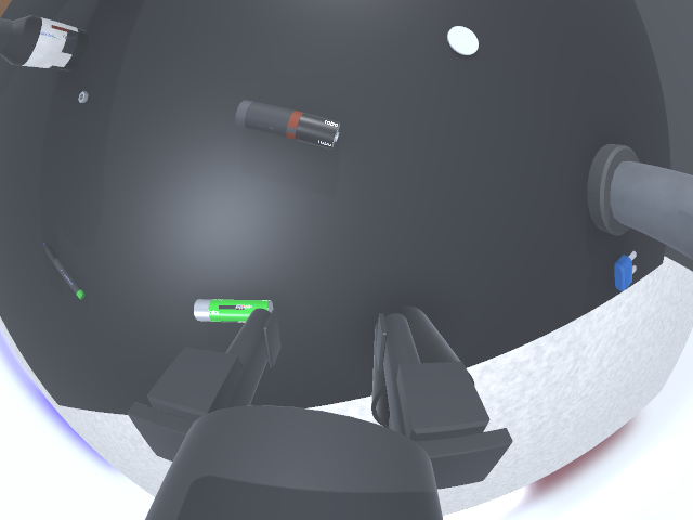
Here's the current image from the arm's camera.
> What depth does the camera see the point at <549, 379> at?
1391 mm
> Depth reading at the battery at <287, 124>?
148 mm
> Could you estimate how far the point at <432, 120> is from the camera?
164 mm
> Camera distance of the charger at <624, 271>?
192 mm
